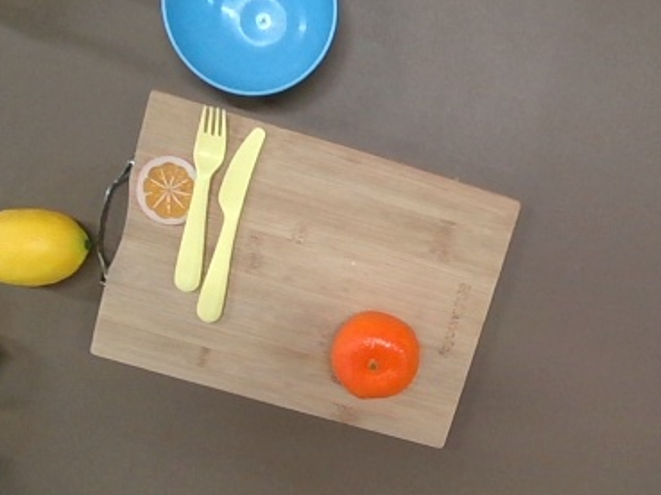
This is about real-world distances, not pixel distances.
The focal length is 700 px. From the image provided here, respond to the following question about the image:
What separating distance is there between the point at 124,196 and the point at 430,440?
347 millimetres

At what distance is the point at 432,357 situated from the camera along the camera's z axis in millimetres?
618

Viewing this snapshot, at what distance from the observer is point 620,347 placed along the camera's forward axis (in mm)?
615

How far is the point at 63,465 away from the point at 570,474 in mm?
474

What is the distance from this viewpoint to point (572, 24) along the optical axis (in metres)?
0.589

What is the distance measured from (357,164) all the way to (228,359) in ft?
0.684

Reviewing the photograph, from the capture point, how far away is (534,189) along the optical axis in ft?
1.990

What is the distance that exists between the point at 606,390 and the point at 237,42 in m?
0.452

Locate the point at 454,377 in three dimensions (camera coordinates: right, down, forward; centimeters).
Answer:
(11.3, 11.8, 61.9)

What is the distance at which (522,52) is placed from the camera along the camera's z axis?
1.953 ft

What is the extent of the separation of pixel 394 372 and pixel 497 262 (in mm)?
136

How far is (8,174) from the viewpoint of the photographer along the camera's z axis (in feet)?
2.089

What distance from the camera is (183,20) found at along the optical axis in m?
0.577

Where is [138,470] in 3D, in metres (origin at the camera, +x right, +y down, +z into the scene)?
(-0.176, 0.207, 0.658)

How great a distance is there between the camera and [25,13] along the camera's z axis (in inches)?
24.46

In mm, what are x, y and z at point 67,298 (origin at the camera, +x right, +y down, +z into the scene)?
(-230, 46, 645)

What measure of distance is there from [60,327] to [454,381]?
1.166 ft

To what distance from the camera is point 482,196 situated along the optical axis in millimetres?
600
